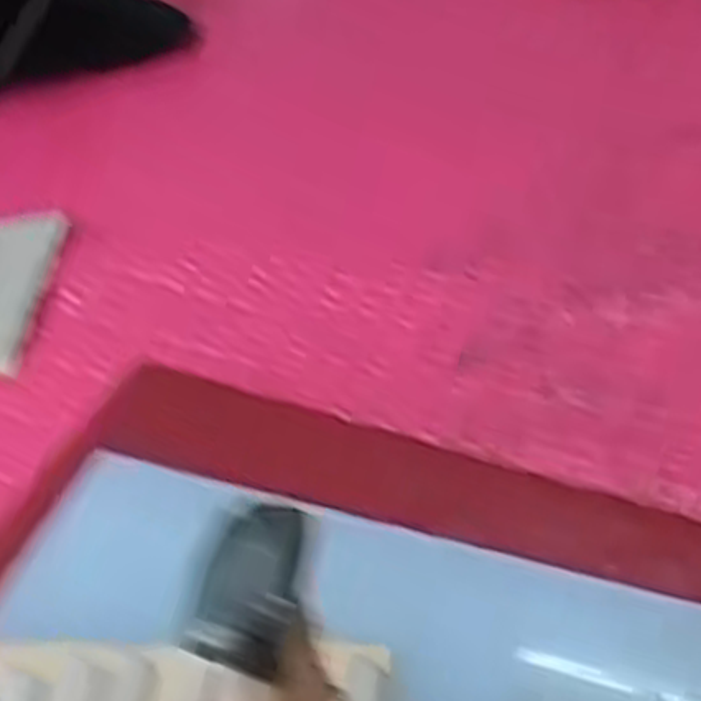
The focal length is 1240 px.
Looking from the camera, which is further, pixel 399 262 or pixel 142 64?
pixel 142 64

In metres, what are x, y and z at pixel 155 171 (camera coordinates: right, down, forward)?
(-0.087, -0.080, 0.552)

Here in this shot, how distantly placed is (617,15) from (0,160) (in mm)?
311

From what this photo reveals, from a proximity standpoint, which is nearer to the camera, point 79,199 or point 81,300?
point 81,300

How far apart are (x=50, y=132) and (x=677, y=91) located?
0.958 ft

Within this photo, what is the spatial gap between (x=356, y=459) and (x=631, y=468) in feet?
0.293

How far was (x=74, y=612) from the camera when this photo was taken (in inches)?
13.97

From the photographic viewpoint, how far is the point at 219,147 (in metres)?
0.559

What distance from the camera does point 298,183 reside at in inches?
20.26

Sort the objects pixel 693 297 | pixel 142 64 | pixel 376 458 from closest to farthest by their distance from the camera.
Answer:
pixel 376 458, pixel 693 297, pixel 142 64

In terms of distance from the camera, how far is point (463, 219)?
0.500m

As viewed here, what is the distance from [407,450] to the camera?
407 millimetres

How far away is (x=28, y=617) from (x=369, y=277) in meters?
0.197

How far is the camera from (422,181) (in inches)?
20.18

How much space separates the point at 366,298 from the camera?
0.487 m

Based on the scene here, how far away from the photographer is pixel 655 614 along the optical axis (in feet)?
1.064

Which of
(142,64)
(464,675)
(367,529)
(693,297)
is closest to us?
(464,675)

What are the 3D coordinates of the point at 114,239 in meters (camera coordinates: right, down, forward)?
(-0.099, -0.047, 0.521)

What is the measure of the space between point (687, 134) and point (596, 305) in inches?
4.26

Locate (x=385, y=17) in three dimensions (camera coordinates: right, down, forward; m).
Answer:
(0.020, -0.189, 0.693)

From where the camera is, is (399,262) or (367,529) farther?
(399,262)

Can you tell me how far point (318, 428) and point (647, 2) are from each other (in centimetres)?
32.8

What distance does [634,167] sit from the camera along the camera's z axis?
0.515 m
